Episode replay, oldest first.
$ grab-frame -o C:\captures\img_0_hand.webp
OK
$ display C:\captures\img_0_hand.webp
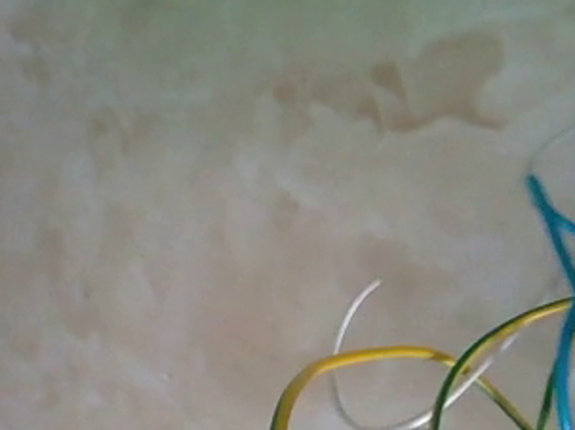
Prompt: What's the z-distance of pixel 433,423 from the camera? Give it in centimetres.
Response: 18

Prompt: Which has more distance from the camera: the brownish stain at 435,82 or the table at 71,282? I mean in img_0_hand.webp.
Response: table

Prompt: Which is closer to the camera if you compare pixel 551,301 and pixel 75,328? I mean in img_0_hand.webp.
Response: pixel 551,301

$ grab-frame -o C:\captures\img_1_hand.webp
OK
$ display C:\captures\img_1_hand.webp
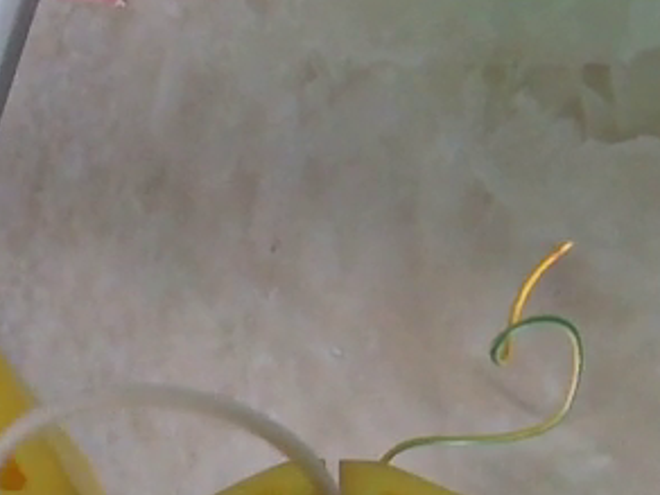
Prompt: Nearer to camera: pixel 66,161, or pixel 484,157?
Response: pixel 484,157

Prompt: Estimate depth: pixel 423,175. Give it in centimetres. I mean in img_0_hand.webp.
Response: 20

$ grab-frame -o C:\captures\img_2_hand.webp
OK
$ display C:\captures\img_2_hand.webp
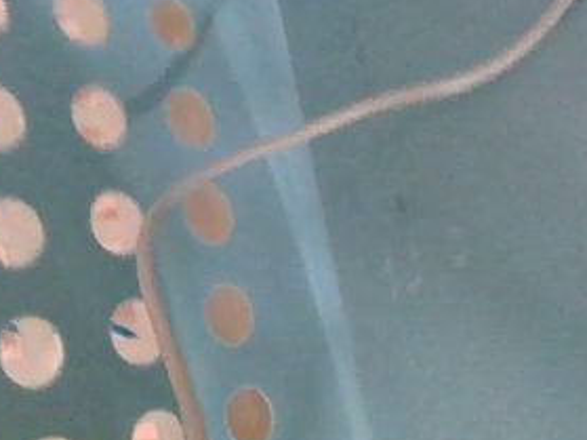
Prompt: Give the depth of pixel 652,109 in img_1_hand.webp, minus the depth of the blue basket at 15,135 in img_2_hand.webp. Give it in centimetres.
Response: 11

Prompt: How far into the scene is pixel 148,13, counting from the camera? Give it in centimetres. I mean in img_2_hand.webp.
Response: 13

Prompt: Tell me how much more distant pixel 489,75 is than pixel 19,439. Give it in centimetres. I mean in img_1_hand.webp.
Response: 16

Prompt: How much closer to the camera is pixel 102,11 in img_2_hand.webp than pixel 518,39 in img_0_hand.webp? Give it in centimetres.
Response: 7

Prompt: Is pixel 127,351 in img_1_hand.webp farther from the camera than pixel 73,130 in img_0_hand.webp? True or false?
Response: True

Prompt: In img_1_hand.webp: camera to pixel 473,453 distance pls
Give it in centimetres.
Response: 24

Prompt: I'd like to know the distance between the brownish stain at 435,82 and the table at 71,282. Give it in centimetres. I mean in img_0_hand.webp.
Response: 16

